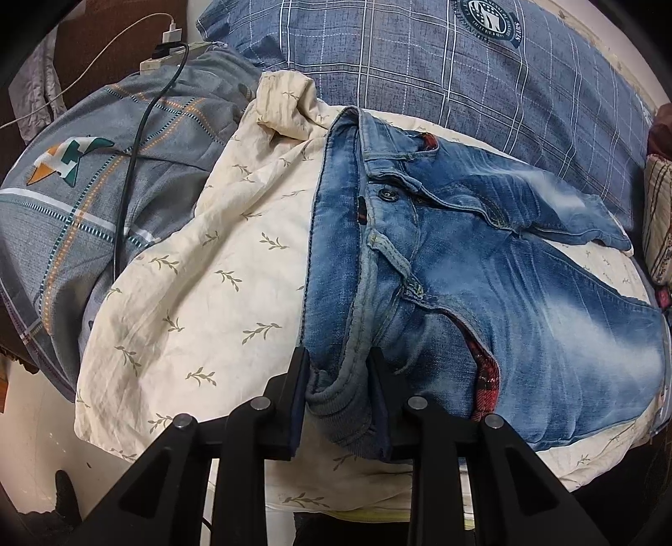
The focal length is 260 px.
point (265, 115) distance from lens: 25.3 cm
deeper of point (127, 316) and point (164, 233): point (164, 233)
point (192, 283) depth (from camera): 17.7 cm
more distant of point (227, 289) / point (244, 186): point (244, 186)
